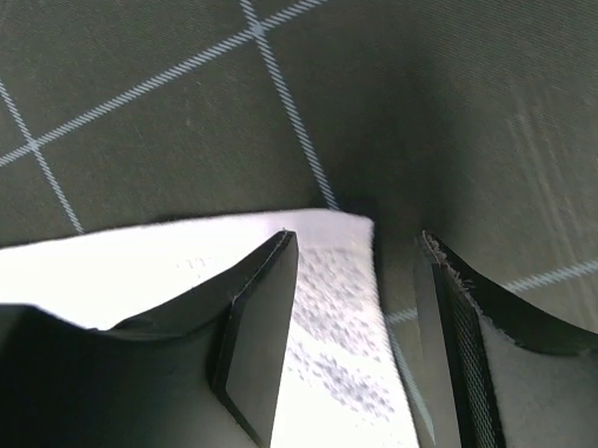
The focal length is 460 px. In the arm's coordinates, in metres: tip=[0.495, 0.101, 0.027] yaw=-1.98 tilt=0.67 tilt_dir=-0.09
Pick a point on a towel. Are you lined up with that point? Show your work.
Towel: at (343, 412)
Going straight down, the gripper lands at: (359, 235)
Offset right in the picture ≈ -0.006 m
Offset up in the picture ≈ -0.074 m
Picture right, in the arm's axes = (cos(yaw), sin(yaw)) = (cos(-1.98), sin(-1.98)) = (-0.398, -0.917)
Picture up, in the arm's axes = (-sin(yaw), cos(yaw)) = (0.917, -0.398)
Move = offset right · picture right + offset up · picture up = -0.006 · (-0.398, -0.917) + (-0.074) · (0.917, -0.398) = (-0.065, 0.035) m
Goal = tip + move = (0.495, 0.101) + (-0.065, 0.035) = (0.430, 0.136) m
Length of the move = √((-0.065)² + 0.035²) = 0.074 m
Lined up (within 0.02 m)? 0.074 ≥ 0.02, so no
